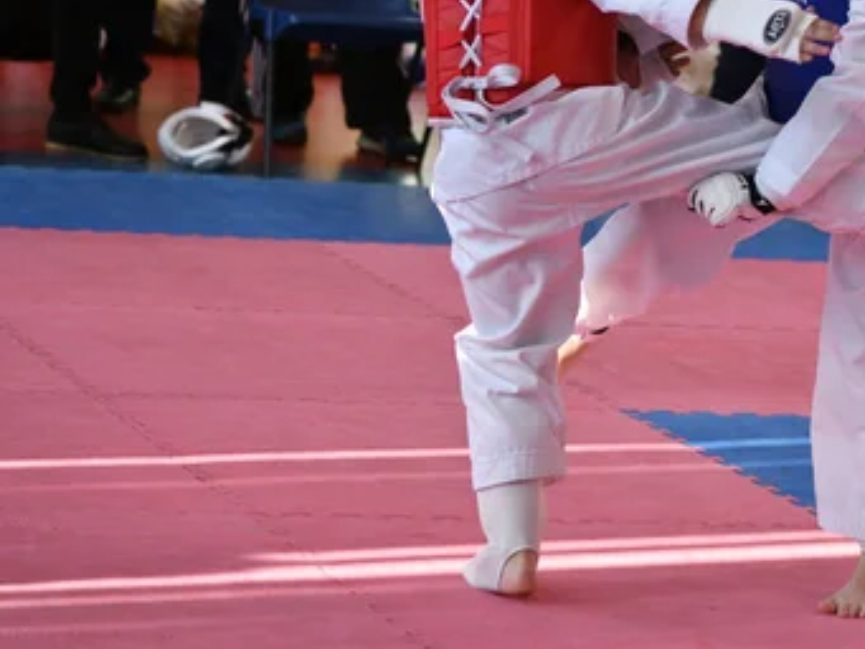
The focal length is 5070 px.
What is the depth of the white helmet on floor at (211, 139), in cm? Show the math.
Edges: (157, 135), (252, 135)
True size ≈ 30.4 cm
Size in pixels = 252 - 157 = 95 px
Distance = focal length · true size / size in pixels = 5070 · 30.4 / 95 = 1622.4 cm
